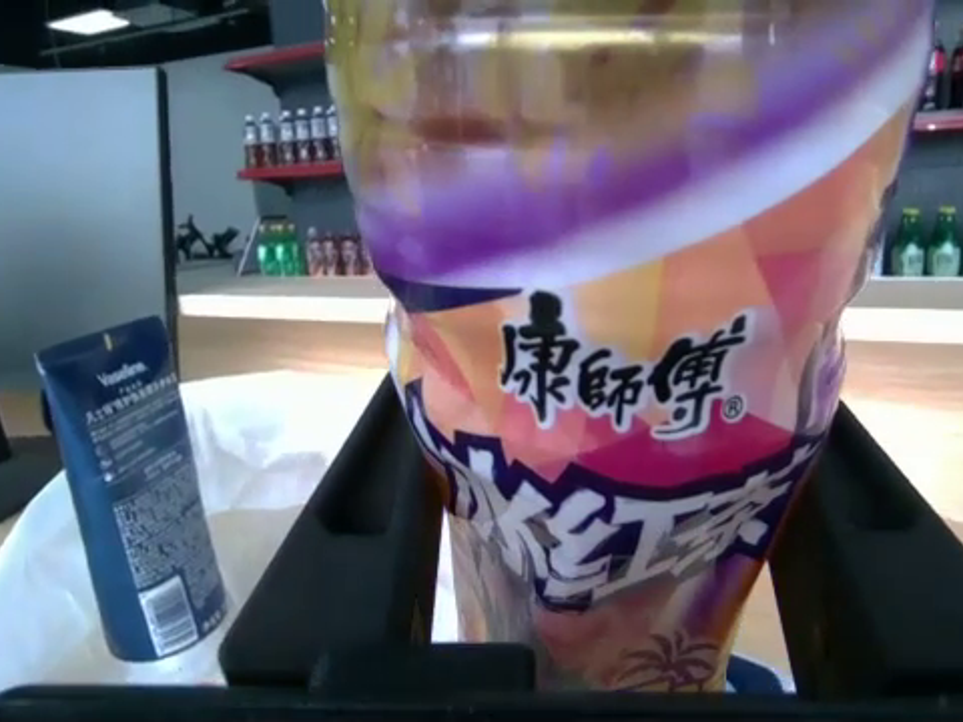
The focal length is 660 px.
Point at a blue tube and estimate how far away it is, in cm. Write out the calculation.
Position in the image: (131, 492)
Opposite edges: (99, 332), (176, 652)
Span in pixels = √((176 - 99)² + (652 - 332)²) = 329 px
Real span ≈ 17.5 cm
Depth = focal length · real span / span in pixels = 660 · 17.5 / 329 = 35.1 cm
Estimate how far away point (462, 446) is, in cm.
7.8
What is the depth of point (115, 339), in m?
0.326
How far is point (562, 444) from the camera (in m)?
0.072
